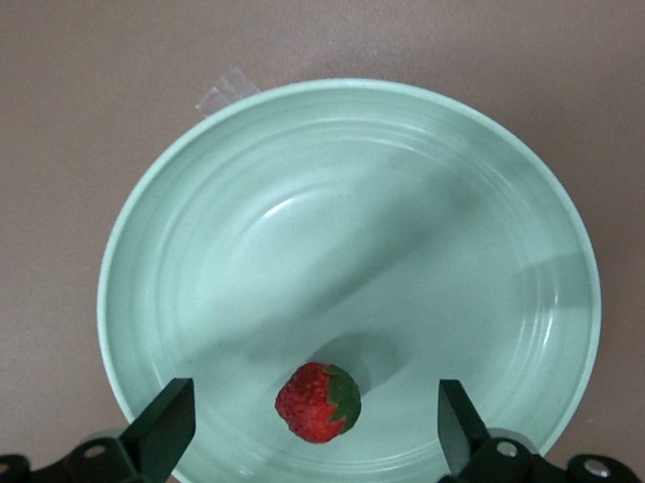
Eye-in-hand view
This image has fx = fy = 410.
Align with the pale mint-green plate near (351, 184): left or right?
Right, I think.

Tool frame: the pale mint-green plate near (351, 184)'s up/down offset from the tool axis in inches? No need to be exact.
Nudge it 3 inches up.

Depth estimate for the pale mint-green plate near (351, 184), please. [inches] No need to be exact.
Roughly 7 inches.

